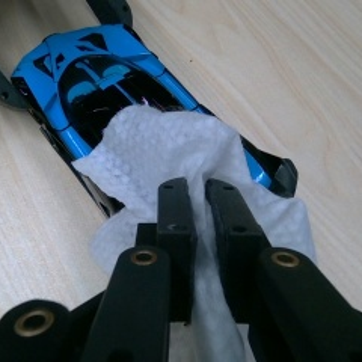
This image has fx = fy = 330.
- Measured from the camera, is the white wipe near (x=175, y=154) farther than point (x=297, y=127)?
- No.
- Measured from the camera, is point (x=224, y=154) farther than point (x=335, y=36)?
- No.
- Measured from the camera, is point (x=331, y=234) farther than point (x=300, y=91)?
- No.
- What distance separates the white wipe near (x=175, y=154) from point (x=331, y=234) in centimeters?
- Around 10.1cm.
